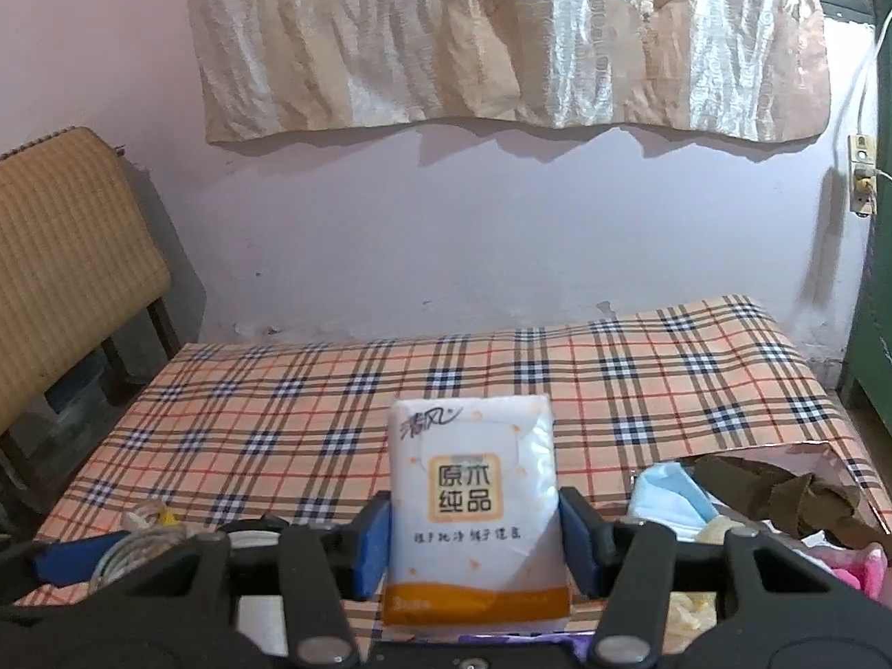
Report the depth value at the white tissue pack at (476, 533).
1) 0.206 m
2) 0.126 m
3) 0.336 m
2)
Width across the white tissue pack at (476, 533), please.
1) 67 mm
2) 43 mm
2)
